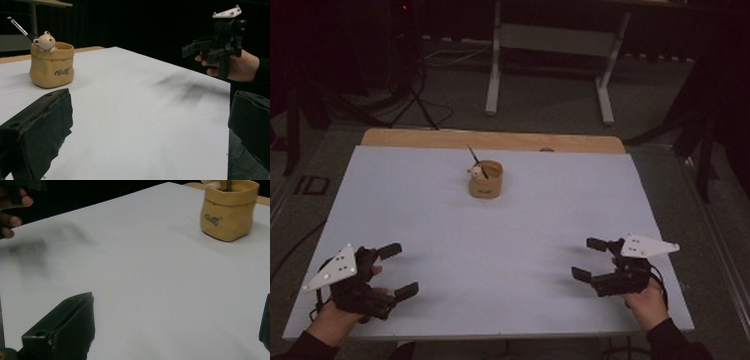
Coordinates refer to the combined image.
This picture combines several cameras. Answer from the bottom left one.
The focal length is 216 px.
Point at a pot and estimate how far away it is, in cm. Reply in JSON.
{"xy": [228, 209], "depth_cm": 31.1}
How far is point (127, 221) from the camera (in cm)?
46.8
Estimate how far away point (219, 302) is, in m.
0.246
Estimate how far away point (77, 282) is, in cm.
31.1
